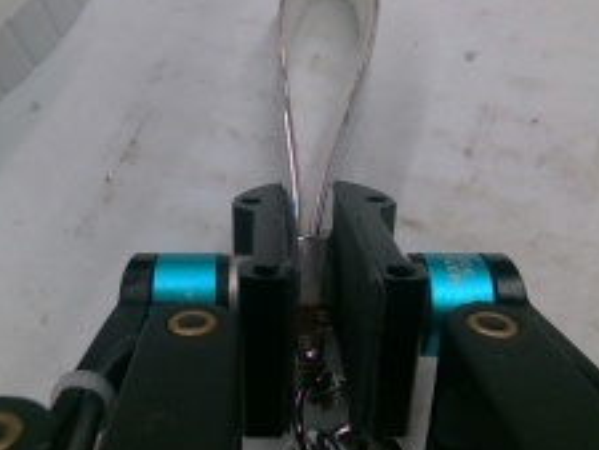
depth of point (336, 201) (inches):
3.7
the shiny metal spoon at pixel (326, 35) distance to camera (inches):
5.5
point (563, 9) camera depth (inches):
5.6
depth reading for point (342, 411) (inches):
3.5
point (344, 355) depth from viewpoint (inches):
3.4
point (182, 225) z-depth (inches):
4.7
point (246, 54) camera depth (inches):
5.4
